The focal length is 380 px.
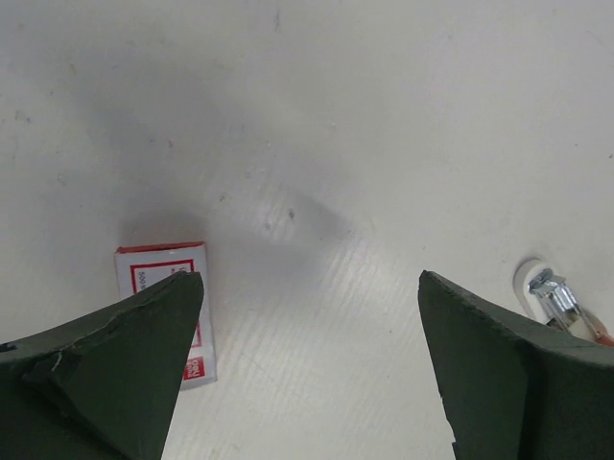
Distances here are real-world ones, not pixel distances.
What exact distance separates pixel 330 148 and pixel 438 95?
0.067m

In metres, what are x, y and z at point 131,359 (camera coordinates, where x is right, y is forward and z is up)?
(-0.045, 0.095, -0.032)

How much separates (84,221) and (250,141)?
0.083 m

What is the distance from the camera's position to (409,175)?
202mm

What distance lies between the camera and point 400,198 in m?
0.203

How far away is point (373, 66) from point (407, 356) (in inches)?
6.34

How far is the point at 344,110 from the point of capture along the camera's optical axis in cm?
18.8

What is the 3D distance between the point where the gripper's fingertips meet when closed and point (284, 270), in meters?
0.045

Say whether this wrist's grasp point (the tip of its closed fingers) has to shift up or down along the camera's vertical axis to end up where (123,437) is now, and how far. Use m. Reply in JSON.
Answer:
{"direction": "down", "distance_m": 0.032}

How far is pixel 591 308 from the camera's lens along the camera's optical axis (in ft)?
0.826

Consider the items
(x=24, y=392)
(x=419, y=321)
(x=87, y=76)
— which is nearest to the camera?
(x=24, y=392)

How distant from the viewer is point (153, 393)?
10.8 cm

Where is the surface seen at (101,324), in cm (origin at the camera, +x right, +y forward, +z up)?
(-5.0, 9.1, -2.2)

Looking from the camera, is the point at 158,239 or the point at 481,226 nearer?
the point at 158,239

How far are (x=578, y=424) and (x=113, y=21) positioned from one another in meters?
0.199

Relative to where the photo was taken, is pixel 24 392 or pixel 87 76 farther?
pixel 87 76

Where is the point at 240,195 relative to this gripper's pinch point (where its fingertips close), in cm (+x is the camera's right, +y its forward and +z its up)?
(-3.2, 3.2, 3.6)

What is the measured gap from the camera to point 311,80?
0.181 meters

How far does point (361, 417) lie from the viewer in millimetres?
219

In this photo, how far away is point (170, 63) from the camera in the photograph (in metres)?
0.165

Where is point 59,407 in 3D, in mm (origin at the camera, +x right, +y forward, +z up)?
(-46, 68, -32)

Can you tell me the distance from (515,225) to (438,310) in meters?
0.133

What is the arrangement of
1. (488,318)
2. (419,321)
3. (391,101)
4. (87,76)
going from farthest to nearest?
(419,321), (391,101), (87,76), (488,318)

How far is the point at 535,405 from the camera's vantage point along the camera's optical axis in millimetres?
70

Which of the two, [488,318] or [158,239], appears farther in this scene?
[158,239]

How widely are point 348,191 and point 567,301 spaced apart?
0.491ft

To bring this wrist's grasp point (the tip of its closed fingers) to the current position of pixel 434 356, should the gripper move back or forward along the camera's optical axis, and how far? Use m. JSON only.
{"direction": "back", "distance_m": 0.019}
